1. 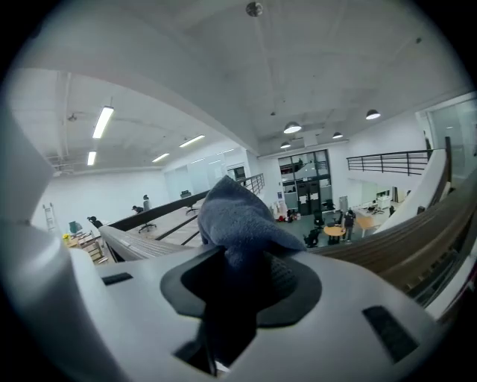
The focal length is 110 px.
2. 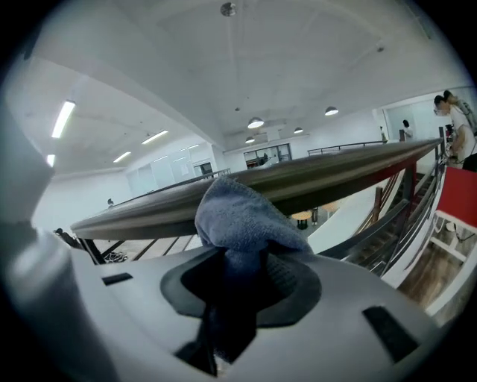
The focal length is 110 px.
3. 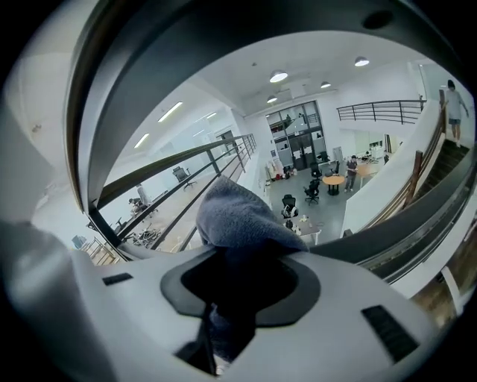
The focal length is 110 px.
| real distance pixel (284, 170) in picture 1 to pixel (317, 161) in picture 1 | 2.45 m |
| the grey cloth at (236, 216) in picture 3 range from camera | 0.09 m |
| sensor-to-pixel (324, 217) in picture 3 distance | 3.76 m |
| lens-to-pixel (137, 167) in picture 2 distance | 4.87 m |
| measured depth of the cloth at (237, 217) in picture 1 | 0.10 m |
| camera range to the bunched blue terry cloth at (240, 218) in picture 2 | 0.09 m |
